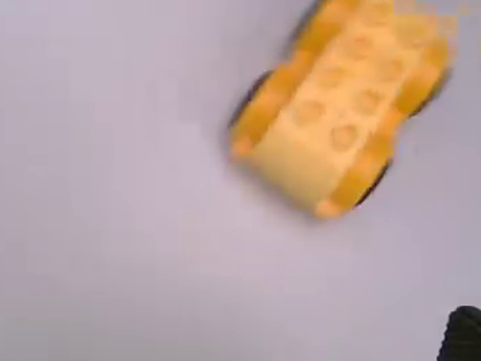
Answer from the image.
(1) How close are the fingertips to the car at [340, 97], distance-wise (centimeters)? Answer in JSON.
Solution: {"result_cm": 12.0}
